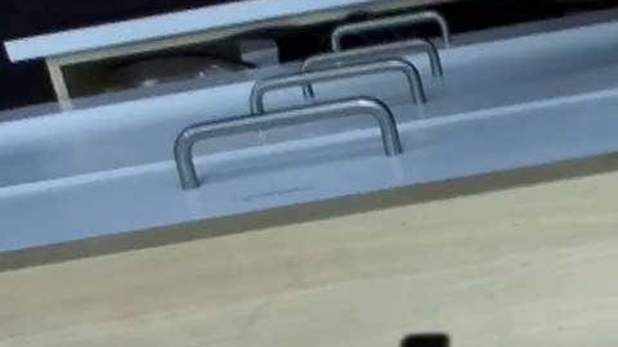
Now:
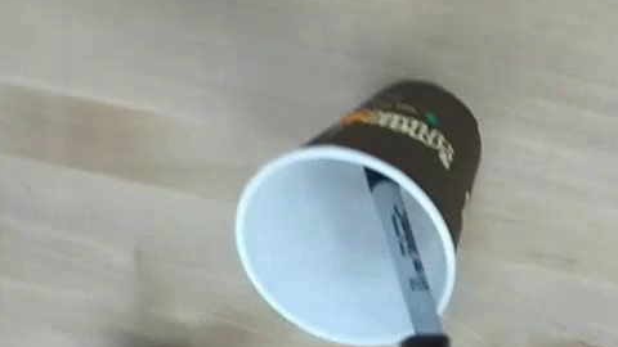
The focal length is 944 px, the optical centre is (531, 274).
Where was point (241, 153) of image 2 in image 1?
out of view
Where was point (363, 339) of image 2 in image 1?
out of view
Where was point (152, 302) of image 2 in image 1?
out of view
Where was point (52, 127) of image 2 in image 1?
out of view
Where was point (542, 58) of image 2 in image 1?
out of view
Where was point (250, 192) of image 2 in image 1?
out of view
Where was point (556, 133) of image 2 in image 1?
out of view
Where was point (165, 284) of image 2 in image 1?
out of view
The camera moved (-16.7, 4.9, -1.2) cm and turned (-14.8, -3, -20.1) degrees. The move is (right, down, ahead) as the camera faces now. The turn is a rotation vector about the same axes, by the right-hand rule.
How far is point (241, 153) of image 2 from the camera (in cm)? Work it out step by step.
Same point in image 1: out of view, so can't triangulate
Estimated depth ≈ 47.8 cm
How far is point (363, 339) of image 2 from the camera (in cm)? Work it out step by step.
Same point in image 1: out of view, so can't triangulate
Estimated depth ≈ 39.1 cm
